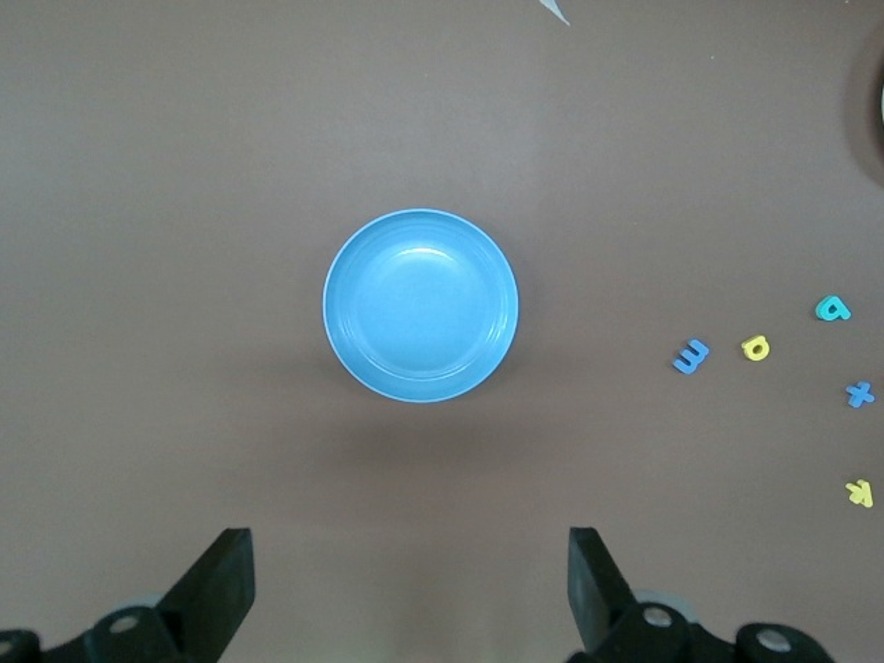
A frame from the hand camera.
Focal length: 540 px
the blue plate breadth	19.5 cm
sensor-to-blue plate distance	55.8 cm
